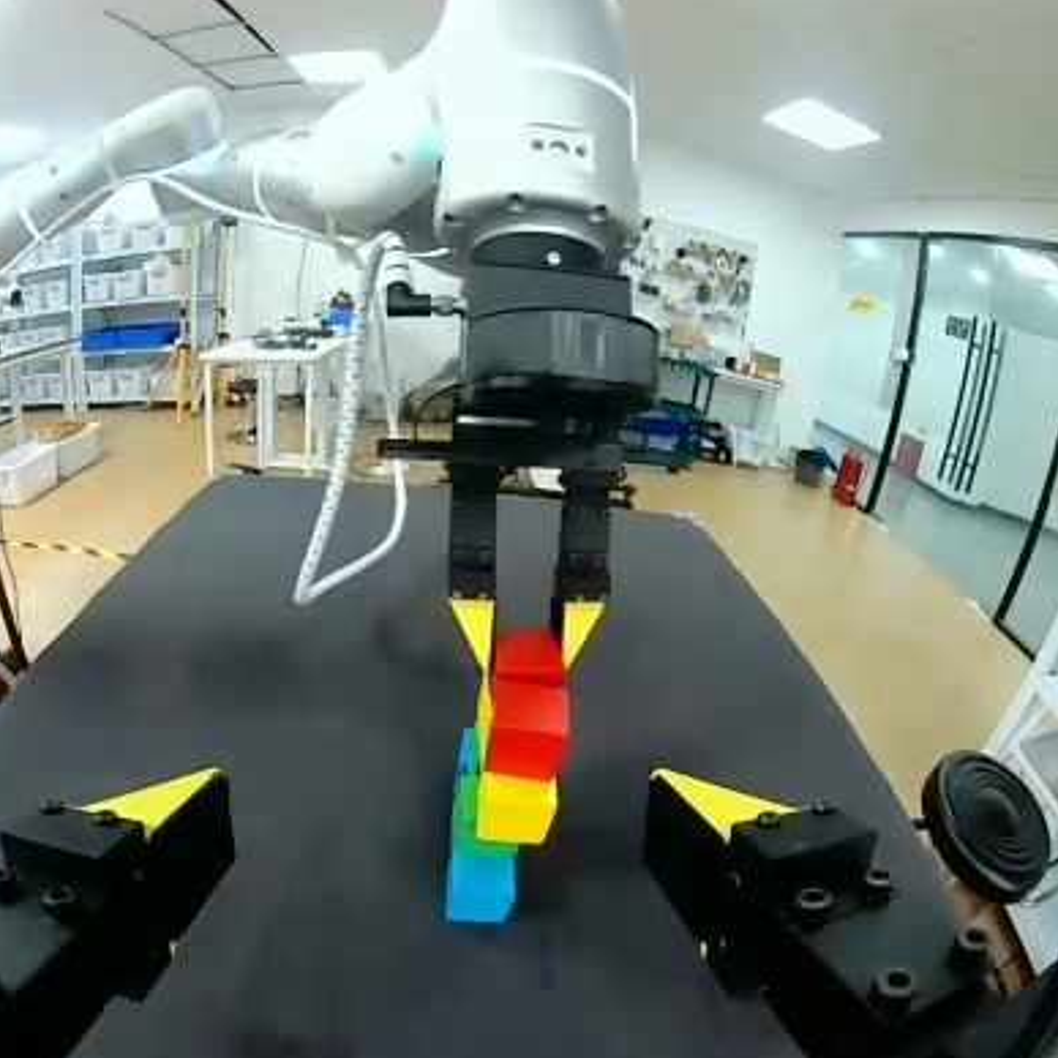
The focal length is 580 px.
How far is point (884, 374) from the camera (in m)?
3.348
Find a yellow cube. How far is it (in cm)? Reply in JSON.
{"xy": [516, 808], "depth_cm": 22.5}
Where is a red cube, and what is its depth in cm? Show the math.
Location: (530, 713)
Opposite edges: (525, 778), (532, 686)
Size in pixels = √((532 − 525)² + (778 − 686)²) = 92 px
Real size ≈ 3.9 cm
Distance from the camera = focal length × real size ÷ size in pixels = 580 × 3.9 ÷ 92 = 24.6 cm
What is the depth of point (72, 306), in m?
3.640
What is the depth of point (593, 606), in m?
0.264
